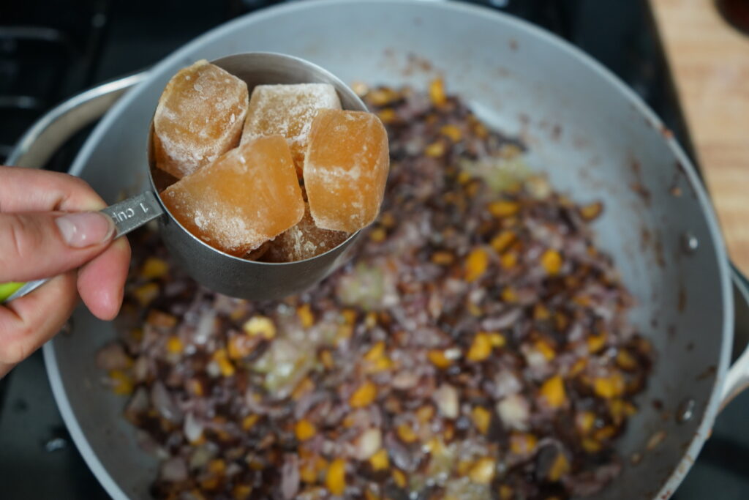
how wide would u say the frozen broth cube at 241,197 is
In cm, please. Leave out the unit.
3.1

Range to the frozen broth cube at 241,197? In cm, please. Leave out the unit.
26.5

